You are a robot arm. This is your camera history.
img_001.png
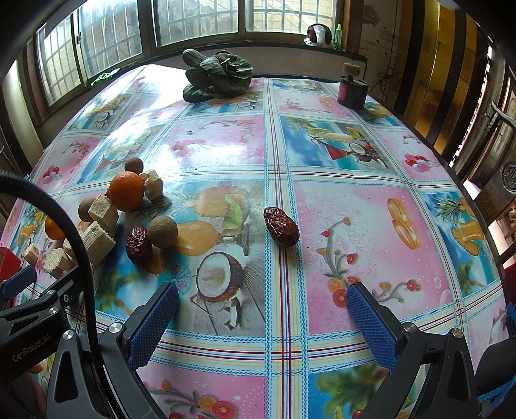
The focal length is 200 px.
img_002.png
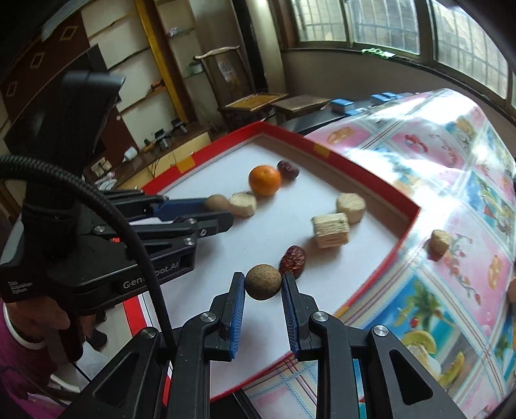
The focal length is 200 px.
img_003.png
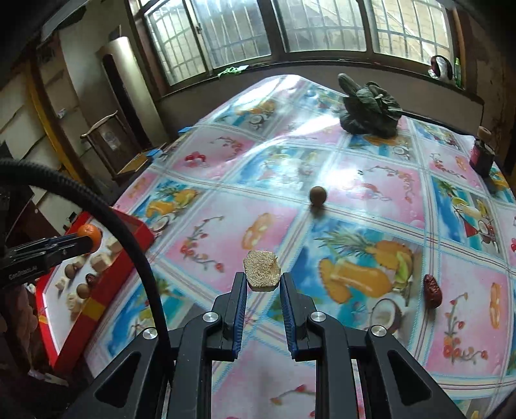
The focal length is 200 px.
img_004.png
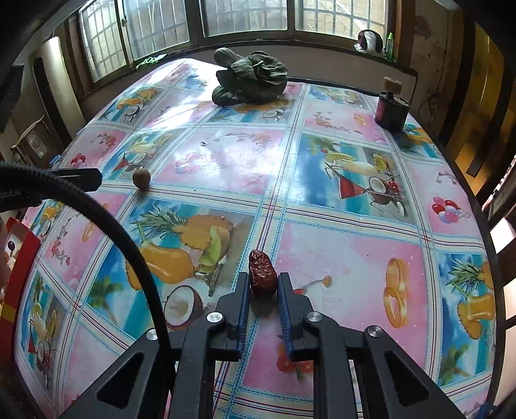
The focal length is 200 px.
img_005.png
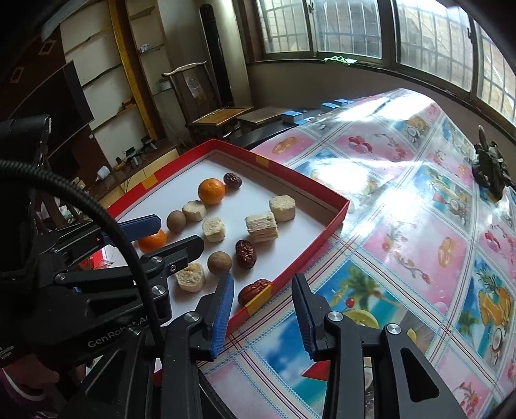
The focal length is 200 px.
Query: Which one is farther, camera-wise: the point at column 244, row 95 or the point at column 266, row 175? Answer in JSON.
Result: {"result": "point at column 244, row 95"}
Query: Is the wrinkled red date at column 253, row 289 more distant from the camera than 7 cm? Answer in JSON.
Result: {"result": true}
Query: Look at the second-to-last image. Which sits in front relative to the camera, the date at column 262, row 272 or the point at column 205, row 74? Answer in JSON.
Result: {"result": "date at column 262, row 272"}
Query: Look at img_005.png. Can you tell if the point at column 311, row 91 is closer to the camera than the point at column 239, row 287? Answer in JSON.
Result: {"result": false}
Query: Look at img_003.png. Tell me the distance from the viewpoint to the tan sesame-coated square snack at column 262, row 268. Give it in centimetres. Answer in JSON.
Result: {"result_cm": 12.3}
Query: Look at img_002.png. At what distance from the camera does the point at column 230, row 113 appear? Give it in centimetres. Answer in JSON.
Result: {"result_cm": 135.1}
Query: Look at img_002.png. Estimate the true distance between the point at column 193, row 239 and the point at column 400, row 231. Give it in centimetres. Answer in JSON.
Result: {"result_cm": 18.2}
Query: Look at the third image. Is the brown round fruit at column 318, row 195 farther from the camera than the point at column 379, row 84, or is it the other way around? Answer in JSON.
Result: {"result": "point at column 379, row 84"}
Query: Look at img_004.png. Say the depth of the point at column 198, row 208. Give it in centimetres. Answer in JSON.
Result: {"result_cm": 17.0}
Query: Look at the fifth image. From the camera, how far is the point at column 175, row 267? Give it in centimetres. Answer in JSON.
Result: {"result_cm": 11.4}
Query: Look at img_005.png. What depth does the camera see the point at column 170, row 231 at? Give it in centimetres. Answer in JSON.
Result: {"result_cm": 21.7}
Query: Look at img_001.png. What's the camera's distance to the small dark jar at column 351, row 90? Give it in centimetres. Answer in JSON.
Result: {"result_cm": 27.5}
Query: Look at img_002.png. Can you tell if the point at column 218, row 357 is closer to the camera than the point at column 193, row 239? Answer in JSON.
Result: {"result": true}
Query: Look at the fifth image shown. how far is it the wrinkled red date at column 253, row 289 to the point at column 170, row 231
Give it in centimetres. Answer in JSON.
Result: {"result_cm": 12.5}
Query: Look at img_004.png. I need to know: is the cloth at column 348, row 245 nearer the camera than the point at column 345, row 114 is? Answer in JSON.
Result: {"result": true}
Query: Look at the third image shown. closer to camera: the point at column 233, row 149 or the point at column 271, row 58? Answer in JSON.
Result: {"result": "point at column 233, row 149"}
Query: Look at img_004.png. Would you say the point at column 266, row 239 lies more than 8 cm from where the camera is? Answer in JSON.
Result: {"result": true}
